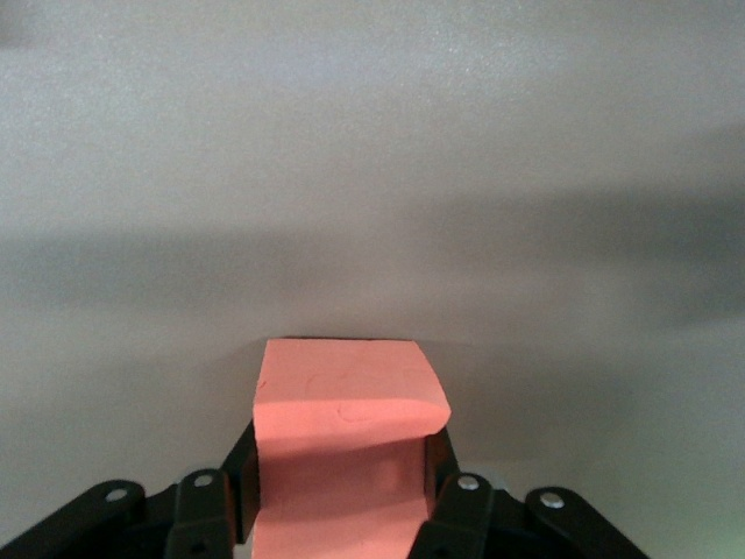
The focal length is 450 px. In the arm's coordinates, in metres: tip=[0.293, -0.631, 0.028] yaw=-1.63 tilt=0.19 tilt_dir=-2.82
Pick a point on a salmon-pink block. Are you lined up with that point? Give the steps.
Salmon-pink block: at (347, 448)
Going straight down, the gripper lands at: (347, 455)
Error right in the image: about 0.000 m
Error up in the image: about 0.019 m
Image right, in the arm's axes = (cos(yaw), sin(yaw)) = (cos(-1.63), sin(-1.63)) = (-0.059, -0.998)
Image up, in the arm's axes = (-sin(yaw), cos(yaw)) = (0.998, -0.059)
Move = error right * image right + error up * image up = 0.000 * (-0.059, -0.998) + 0.019 * (0.998, -0.059) = (0.019, -0.001) m
Goal = tip + move = (0.293, -0.631) + (0.019, -0.001) = (0.312, -0.632) m
Distance to move = sqrt(0.019^2 + (-0.001)^2) = 0.019 m
Lined up (within 0.02 m)? 0.019 < 0.02, so yes
